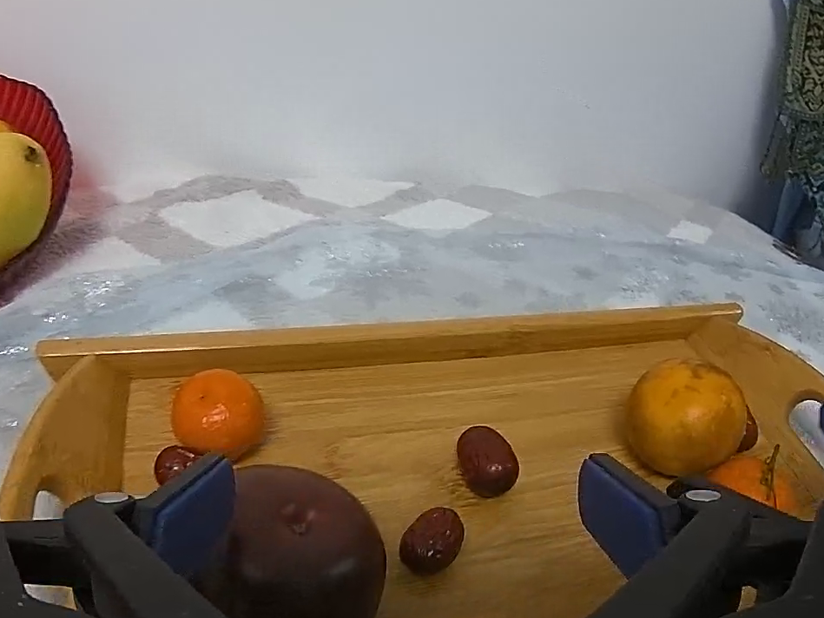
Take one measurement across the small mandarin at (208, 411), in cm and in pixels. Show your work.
Physical span ≈ 3.8 cm
Edges: (171, 404), (267, 422)
Span in the image = √((267 − 171)² + (422 − 404)²) = 98 px
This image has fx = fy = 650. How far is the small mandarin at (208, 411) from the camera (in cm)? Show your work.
Depth = focal length × physical span / span in the image = 650 × 3.8 / 98 = 25.2 cm
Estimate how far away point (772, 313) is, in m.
0.43
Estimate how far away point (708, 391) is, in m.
0.24
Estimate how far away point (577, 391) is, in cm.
30.5
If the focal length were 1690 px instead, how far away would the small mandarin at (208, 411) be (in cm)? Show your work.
Depth = focal length × physical span / span in the image = 1690 × 3.8 / 98 = 65.5 cm
